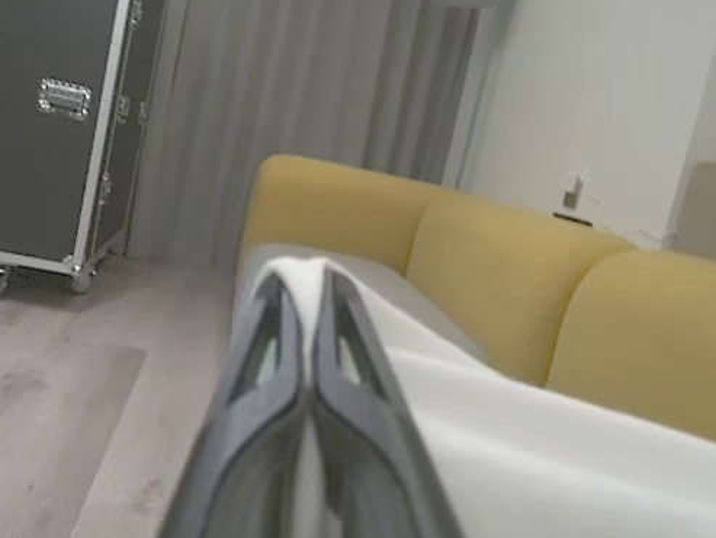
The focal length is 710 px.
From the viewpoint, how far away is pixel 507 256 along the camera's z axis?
71.83 inches

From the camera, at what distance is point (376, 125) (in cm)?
353.2

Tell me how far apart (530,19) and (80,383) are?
2201mm

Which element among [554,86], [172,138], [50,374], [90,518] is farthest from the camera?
[172,138]

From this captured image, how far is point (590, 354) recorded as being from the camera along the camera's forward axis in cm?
141.5

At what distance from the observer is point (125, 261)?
3222mm

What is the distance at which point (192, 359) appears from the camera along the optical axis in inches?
85.40

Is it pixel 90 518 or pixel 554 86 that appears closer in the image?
pixel 90 518

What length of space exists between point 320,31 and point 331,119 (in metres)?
0.430

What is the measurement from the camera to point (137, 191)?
10.689 feet

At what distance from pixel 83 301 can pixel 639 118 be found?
1.873 meters

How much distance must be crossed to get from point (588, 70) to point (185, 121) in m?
1.885

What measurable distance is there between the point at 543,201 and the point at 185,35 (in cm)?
188.5

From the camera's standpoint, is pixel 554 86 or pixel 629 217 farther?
pixel 554 86

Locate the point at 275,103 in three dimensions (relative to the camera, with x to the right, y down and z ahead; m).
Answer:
(-0.406, -0.806, 3.412)

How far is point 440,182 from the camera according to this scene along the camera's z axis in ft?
11.946

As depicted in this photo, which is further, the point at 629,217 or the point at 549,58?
the point at 549,58

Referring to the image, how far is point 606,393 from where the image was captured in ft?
4.365

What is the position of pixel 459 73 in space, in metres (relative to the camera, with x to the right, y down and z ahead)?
(0.505, -0.983, 3.570)

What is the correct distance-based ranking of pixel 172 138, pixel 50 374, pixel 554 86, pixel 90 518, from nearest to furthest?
pixel 90 518 → pixel 50 374 → pixel 554 86 → pixel 172 138

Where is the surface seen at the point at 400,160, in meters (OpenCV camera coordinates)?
(0.206, -0.548, 3.584)

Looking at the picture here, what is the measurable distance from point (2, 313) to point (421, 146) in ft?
7.151

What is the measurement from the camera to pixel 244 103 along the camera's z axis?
11.105 feet
